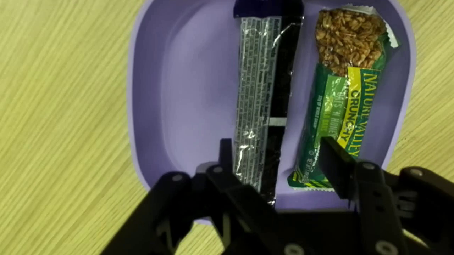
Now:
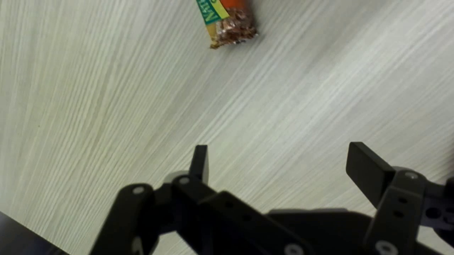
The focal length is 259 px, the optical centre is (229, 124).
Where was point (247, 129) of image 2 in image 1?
out of view
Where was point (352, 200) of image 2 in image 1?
[43, 179]
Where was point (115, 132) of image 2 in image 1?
out of view
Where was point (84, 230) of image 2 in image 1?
out of view
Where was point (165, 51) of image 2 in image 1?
out of view
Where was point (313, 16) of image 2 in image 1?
out of view
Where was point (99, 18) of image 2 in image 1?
out of view
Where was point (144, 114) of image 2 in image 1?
out of view
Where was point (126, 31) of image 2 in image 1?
out of view
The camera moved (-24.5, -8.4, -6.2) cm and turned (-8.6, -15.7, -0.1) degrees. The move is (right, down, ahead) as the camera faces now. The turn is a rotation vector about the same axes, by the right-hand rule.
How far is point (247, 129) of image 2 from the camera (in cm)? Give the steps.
Same point in image 1: out of view, so can't triangulate
Estimated depth: about 31.1 cm
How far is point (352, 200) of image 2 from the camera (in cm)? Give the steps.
Same point in image 1: (43, 179)
Lens distortion: small
Without the rotation = (43, 179) rotated by (8.6, 15.7, 0.1) degrees = (137, 134)
Parallax in x = 137 - 352 = -215 px
Pixels from centre = 137 - 229 = -92 px
Depth = (focal length * move right - pixels from centre * move ahead) / parallax = (259 * (-24.5) - (-92) * (-6.2)) / (-215) = (-6345.5 - 570.4) / (-215) = -6915.9 / (-215) = 32.2 cm
